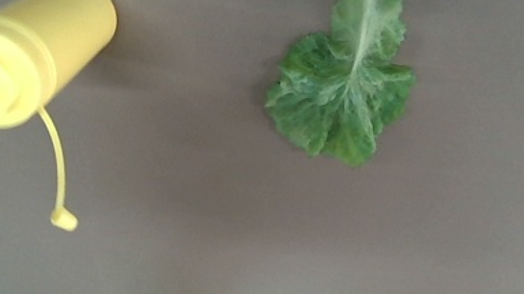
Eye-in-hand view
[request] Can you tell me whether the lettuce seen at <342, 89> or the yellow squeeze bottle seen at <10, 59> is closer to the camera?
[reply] the yellow squeeze bottle
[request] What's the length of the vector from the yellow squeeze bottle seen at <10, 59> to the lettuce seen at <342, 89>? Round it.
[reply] 26 cm
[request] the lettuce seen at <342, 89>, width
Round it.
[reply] 14 cm
